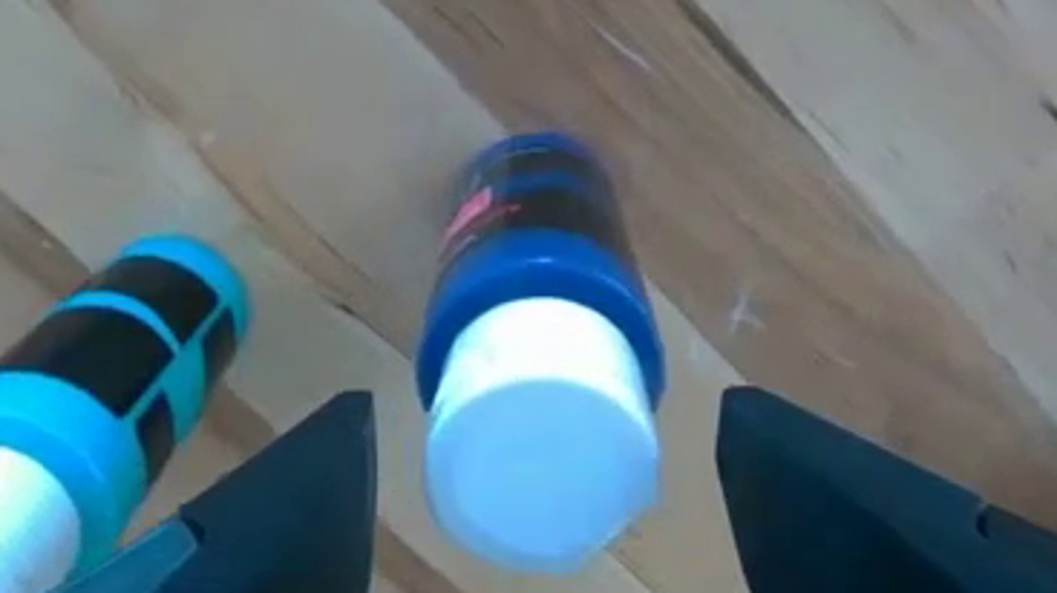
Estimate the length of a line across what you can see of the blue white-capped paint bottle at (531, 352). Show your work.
Actual span ~ 3.2 cm
Opposite edges: (419, 352), (660, 352)
Span in pixels = 660 - 419 = 241 px
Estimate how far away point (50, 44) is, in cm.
18.7
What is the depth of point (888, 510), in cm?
7.3
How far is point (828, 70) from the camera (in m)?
0.180
